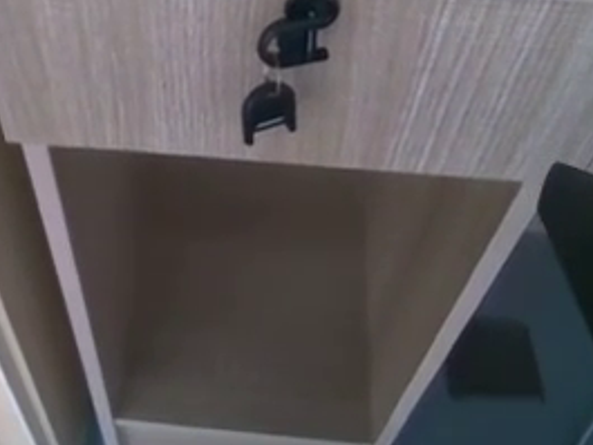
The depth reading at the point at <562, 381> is 0.992 meters.
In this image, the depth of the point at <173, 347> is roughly 0.771 meters.
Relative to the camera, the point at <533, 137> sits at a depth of 0.371 meters.
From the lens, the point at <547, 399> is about 0.975 meters away.
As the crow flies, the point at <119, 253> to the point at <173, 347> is 0.160 meters.
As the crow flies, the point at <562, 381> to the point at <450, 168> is 0.697 meters.
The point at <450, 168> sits 0.385 meters from the camera.
